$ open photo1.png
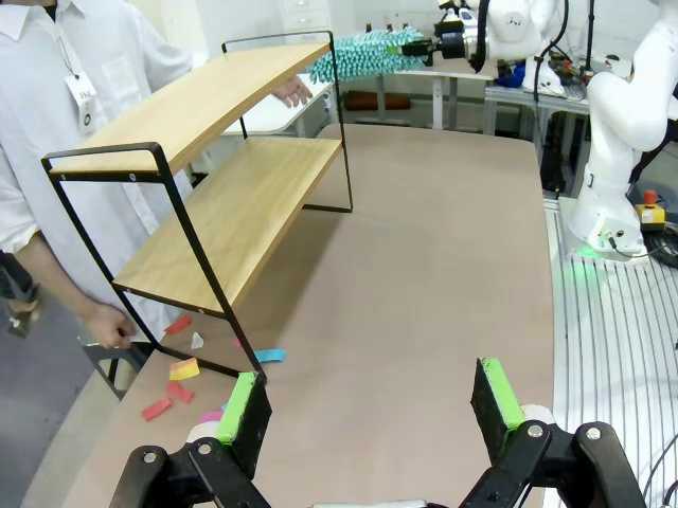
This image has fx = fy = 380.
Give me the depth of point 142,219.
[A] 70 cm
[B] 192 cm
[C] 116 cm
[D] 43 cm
A
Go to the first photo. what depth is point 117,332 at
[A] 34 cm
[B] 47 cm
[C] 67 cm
C
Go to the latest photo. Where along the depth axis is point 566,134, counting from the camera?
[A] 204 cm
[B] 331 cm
A
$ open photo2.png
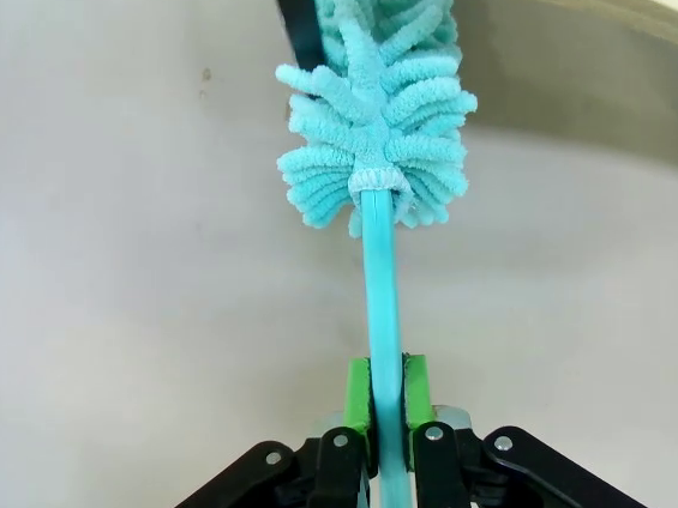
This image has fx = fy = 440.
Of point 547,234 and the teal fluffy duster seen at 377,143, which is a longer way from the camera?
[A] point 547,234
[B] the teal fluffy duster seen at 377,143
A
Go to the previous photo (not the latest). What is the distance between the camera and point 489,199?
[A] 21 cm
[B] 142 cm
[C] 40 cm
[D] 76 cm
D
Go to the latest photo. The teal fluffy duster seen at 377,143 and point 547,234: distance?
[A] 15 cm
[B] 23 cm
A
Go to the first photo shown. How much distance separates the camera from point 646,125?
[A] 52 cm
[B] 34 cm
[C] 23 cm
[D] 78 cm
A
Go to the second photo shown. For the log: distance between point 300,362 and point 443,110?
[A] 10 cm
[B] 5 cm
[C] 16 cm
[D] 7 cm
C
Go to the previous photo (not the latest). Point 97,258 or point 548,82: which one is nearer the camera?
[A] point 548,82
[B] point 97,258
B
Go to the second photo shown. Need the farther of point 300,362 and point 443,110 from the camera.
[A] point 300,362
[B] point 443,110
A
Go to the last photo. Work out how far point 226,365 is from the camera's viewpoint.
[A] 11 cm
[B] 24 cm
B
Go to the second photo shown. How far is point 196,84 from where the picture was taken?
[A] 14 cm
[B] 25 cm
B
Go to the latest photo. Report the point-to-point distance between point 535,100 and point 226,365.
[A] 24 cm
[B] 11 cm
A
